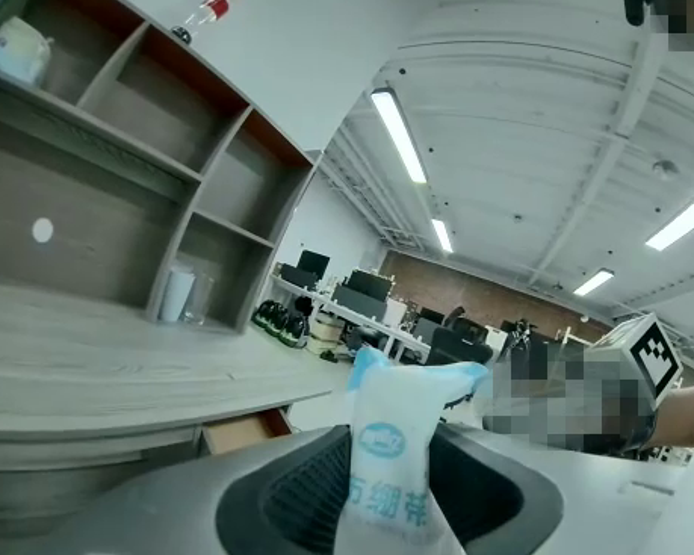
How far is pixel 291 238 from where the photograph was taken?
409.3cm

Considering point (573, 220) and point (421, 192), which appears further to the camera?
point (421, 192)

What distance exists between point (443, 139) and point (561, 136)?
1223 mm

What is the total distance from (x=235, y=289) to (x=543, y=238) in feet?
12.834

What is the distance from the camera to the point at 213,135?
1.745 ft

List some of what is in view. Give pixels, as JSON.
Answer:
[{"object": "packet", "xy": [393, 493]}]

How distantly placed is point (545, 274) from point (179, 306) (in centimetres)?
505.6

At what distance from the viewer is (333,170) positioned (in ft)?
12.819

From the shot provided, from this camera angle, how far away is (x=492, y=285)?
14.094 ft

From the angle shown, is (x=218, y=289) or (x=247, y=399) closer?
(x=247, y=399)

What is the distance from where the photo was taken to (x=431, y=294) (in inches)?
190.29

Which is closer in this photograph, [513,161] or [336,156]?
[513,161]

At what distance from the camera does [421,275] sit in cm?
508.8

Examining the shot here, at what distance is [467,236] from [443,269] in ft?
3.431

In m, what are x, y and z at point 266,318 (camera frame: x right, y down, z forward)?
(-1.207, 0.583, 3.361)

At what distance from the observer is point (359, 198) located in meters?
4.490

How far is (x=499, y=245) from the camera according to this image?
370.9 centimetres

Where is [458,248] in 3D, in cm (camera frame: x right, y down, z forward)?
(242.2, -69.6, 466.5)
